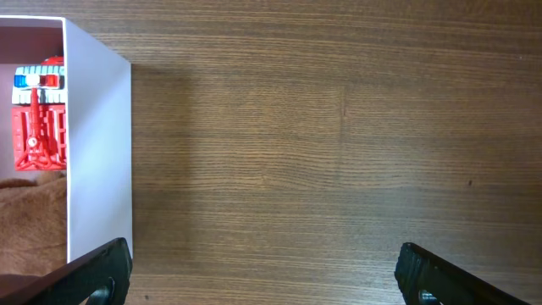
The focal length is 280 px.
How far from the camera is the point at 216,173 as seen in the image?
26.7cm

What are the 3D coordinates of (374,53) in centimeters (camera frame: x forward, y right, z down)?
(27.3, 10.6, -9.7)

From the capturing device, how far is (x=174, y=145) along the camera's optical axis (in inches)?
10.45

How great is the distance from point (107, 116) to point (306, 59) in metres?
0.19

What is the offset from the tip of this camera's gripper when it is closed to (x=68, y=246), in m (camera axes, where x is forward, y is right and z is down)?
(0.082, -0.130, 0.027)

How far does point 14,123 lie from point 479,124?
40.4 cm

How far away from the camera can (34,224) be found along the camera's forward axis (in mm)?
259

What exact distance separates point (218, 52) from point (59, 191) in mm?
203

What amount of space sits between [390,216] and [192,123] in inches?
8.52

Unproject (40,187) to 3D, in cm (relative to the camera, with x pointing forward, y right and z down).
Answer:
(25.7, -21.6, 3.4)

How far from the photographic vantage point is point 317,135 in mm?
271

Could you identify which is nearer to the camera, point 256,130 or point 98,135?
point 98,135

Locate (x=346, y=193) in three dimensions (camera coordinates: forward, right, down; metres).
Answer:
(0.272, 0.077, 0.042)

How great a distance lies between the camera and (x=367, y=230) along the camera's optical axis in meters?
0.27

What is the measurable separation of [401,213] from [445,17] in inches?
8.02

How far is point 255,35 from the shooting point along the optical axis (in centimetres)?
26.8

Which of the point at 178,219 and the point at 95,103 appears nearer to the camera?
the point at 95,103

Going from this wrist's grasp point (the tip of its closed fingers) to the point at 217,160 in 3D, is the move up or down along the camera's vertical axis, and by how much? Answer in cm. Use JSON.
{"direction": "up", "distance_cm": 2.6}

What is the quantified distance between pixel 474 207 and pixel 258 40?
0.28m

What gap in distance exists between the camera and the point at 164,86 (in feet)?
0.87

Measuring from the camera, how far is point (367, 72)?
0.894 ft

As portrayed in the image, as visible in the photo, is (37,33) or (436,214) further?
(436,214)

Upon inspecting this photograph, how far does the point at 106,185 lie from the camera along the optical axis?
21.9 centimetres

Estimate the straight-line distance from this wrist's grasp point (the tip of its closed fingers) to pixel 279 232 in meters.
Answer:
0.18

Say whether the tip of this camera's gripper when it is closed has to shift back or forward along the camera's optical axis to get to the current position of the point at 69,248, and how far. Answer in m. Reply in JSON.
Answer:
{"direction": "forward", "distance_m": 0.082}
